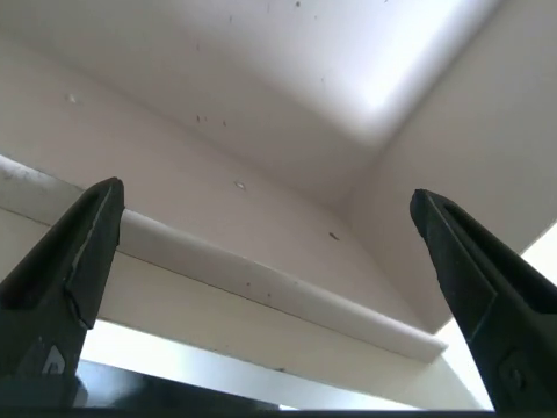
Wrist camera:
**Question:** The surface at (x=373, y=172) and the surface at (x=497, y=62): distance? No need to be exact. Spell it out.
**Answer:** eleven centimetres

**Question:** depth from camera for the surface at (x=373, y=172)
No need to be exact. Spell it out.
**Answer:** thirty-one centimetres

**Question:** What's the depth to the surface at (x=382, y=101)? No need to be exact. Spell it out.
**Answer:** twenty-nine centimetres

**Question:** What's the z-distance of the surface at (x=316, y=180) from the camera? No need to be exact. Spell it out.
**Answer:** thirty-one centimetres

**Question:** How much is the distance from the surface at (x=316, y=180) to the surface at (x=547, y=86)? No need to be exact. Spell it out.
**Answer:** fifteen centimetres

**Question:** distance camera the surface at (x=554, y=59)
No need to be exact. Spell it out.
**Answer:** twenty-two centimetres

